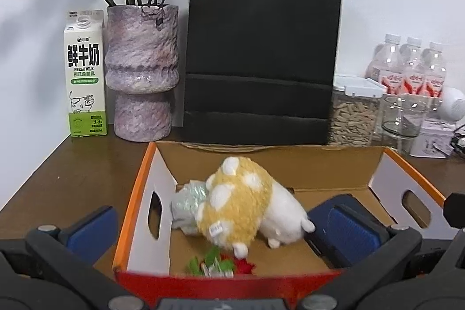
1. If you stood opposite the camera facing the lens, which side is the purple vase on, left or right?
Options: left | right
right
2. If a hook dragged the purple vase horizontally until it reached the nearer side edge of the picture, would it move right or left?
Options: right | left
left
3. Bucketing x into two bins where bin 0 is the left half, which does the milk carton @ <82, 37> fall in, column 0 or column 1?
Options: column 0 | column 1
column 0
